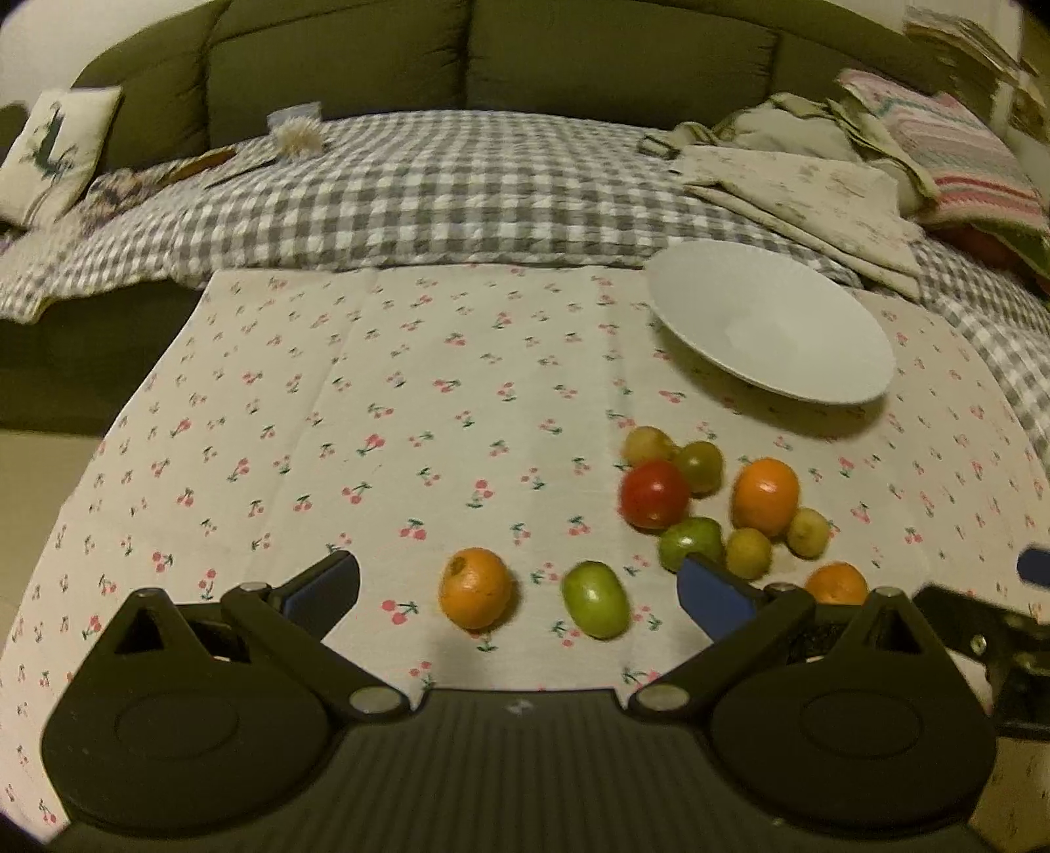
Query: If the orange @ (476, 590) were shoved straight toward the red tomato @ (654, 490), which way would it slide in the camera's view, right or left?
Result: right
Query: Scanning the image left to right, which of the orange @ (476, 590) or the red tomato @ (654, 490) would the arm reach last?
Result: the red tomato
